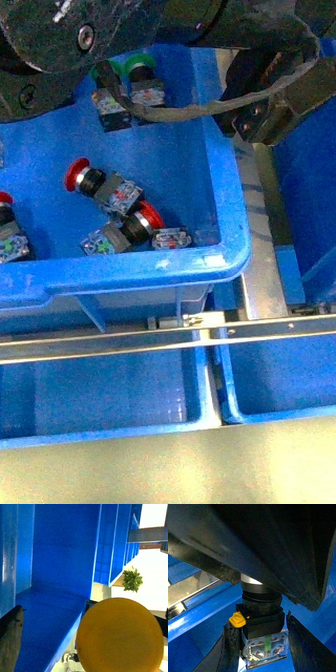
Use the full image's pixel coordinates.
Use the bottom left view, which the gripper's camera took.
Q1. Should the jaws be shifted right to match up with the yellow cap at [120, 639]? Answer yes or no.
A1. Yes

